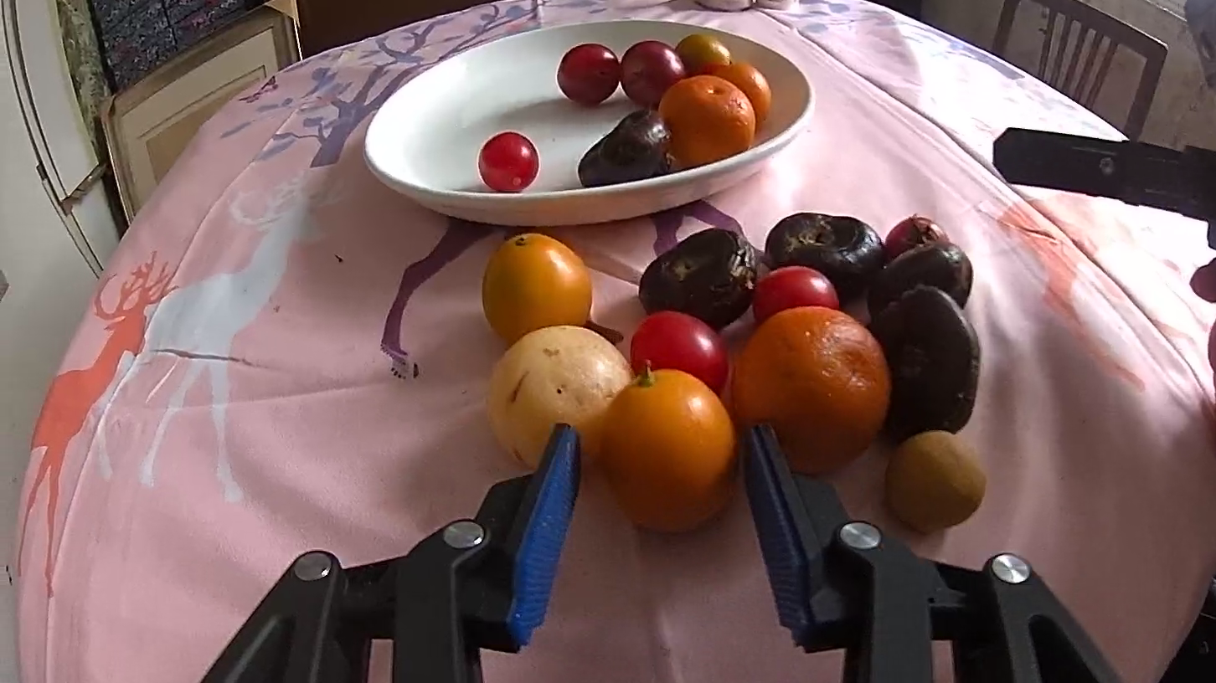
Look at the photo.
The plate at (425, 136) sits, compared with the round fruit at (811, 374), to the left in the photo.
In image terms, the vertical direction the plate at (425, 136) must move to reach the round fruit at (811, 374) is down.
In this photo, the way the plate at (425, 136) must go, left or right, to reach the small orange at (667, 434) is right.
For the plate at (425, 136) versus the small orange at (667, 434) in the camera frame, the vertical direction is up.
